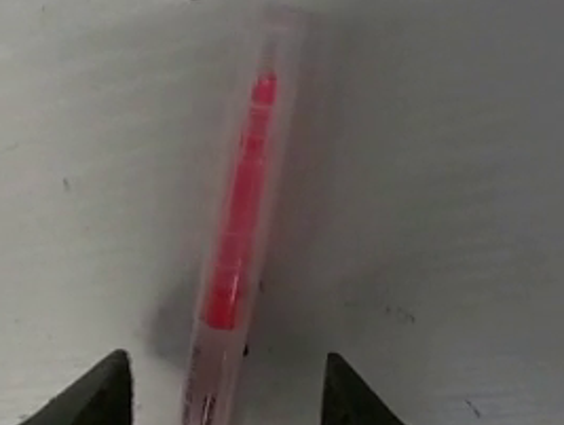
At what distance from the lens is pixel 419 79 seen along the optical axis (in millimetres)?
115

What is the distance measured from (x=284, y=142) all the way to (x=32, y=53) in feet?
0.12

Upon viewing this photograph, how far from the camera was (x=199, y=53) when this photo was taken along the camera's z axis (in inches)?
4.58

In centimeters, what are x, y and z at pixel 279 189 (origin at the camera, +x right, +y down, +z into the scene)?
(0.0, -0.3, 12.8)

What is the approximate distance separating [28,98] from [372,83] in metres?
0.05

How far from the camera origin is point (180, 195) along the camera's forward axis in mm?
132

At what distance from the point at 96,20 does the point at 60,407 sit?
54mm

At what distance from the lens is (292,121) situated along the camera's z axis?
12.1cm

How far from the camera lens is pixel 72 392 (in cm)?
12.1

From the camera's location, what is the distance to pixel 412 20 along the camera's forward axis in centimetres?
11.0

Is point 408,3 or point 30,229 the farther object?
point 30,229

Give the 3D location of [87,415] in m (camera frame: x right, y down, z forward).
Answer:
(-0.026, 0.027, 0.109)

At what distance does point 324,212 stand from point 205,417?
53 mm

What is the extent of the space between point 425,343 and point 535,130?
0.05 metres

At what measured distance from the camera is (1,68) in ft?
0.40

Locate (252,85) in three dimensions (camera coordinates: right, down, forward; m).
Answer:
(-0.004, -0.018, 0.118)

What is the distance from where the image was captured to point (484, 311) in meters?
0.14

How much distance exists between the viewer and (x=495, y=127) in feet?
0.39
